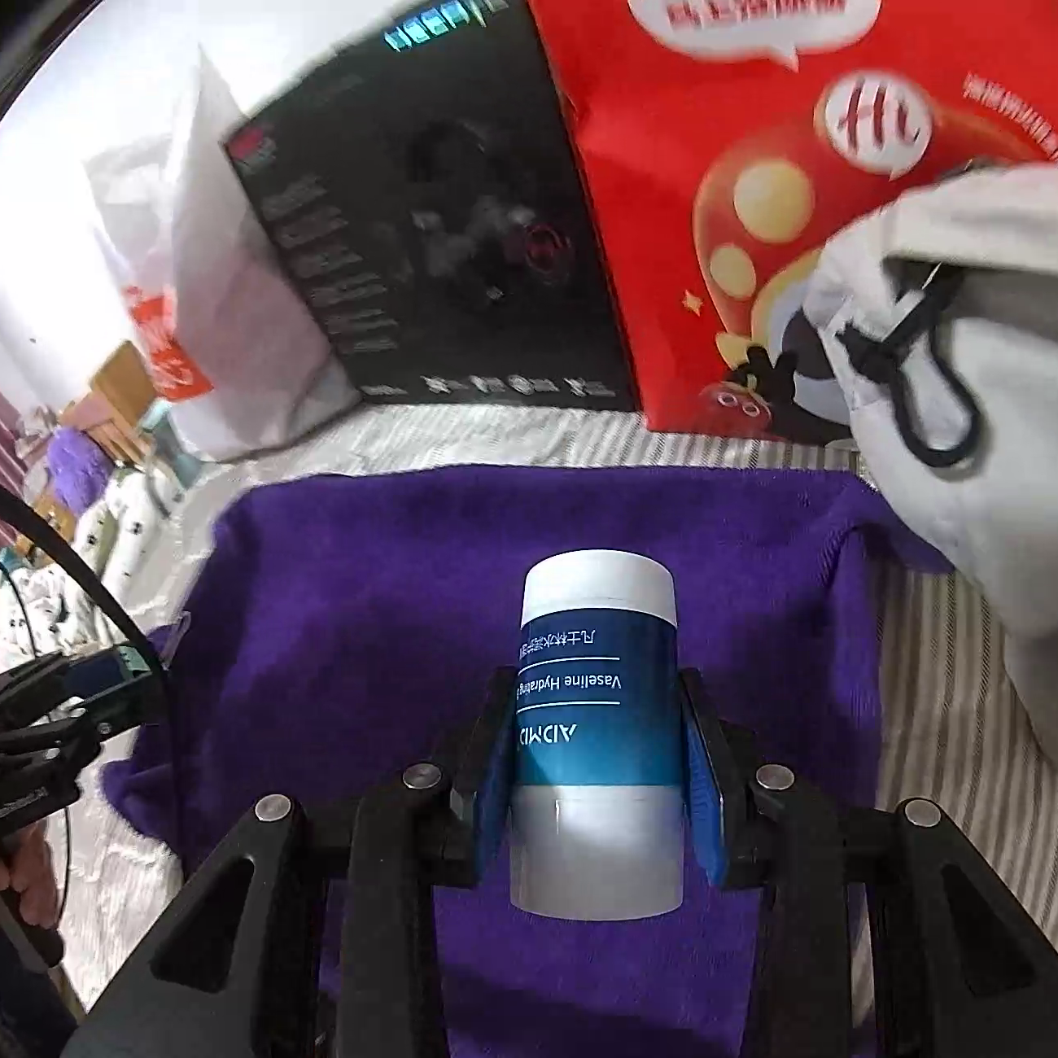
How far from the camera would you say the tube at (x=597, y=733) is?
8.7 cm
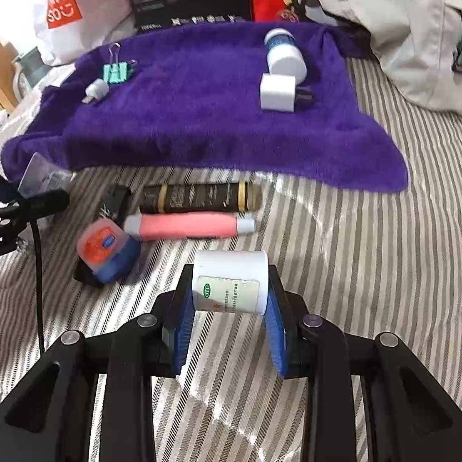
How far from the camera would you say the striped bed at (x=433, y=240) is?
13.9 cm
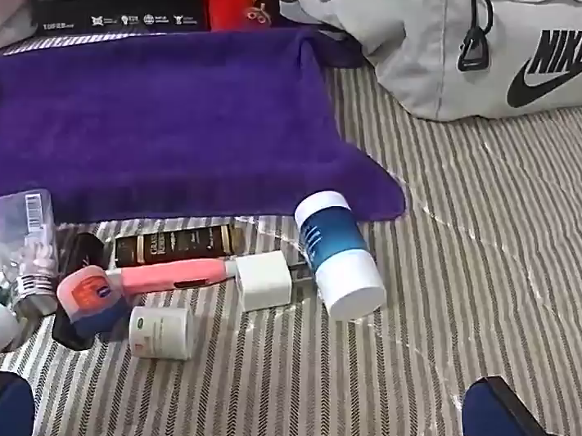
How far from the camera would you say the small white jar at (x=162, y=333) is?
25.7 cm
